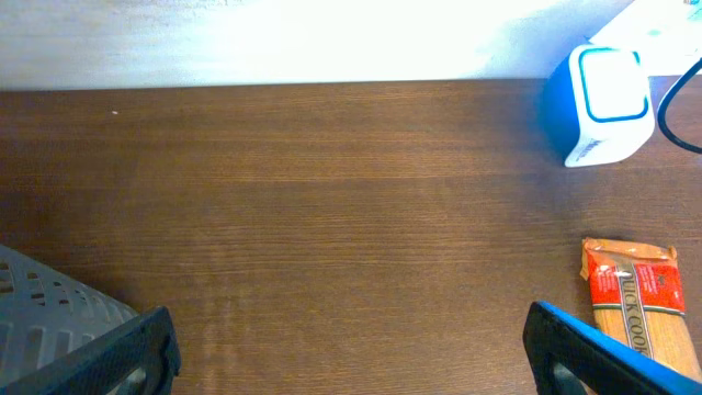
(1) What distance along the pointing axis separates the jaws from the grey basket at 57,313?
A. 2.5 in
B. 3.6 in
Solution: B.
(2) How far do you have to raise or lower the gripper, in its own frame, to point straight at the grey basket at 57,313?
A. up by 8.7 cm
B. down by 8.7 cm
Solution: B.
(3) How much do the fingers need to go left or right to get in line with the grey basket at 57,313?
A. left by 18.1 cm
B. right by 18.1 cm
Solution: A.
